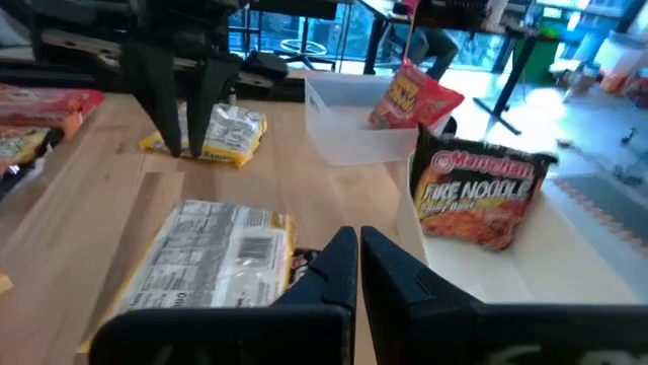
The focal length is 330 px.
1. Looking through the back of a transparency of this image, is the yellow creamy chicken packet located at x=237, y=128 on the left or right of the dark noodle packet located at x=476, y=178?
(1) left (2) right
2
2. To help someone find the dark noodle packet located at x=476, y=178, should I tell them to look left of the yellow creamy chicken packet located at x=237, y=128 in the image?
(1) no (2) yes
1
